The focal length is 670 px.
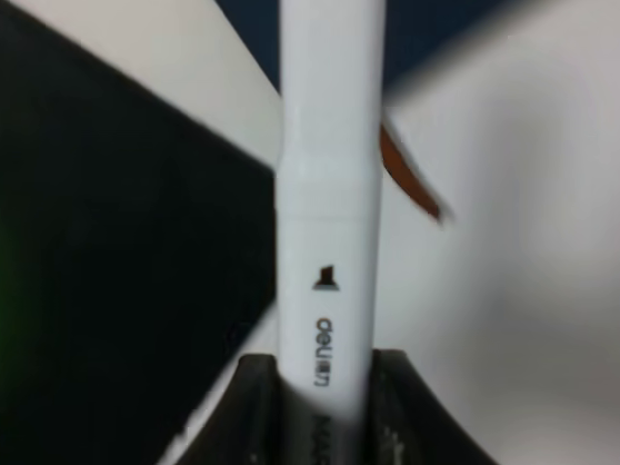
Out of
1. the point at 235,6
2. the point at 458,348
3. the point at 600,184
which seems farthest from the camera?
the point at 458,348

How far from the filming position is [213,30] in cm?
21.6

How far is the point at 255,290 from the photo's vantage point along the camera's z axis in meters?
0.246

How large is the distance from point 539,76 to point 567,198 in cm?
4.3

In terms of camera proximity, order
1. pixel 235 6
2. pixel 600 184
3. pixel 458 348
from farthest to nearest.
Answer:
1. pixel 458 348
2. pixel 600 184
3. pixel 235 6

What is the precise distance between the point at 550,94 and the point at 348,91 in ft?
0.499

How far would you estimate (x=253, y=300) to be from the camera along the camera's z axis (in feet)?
0.812

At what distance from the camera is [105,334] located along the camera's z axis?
252mm

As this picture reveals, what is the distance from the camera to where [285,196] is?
96 mm

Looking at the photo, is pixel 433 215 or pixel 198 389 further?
pixel 198 389

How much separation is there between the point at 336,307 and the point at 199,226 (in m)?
0.145

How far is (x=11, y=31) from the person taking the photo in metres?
0.215

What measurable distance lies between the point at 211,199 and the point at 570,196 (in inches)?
4.83

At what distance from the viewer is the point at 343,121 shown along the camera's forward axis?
0.092 metres

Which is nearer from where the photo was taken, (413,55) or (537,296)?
(413,55)

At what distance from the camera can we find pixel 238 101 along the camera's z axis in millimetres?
223

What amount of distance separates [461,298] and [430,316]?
1.3 centimetres

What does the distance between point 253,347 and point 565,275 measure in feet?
0.379

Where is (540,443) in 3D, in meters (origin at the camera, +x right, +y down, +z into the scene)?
(0.090, 0.082, 0.268)

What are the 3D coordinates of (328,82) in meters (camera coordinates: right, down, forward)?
(0.002, -0.020, 0.090)

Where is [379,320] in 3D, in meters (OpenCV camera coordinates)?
(0.026, 0.033, 0.251)

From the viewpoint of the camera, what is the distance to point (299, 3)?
8.8cm

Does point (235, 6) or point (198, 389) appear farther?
point (198, 389)
